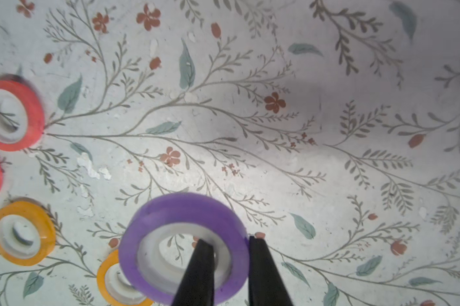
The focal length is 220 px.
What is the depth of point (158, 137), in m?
0.17
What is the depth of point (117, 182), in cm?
18.2
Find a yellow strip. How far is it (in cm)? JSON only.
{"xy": [22, 208], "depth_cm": 18.8}
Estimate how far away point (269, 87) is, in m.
0.16
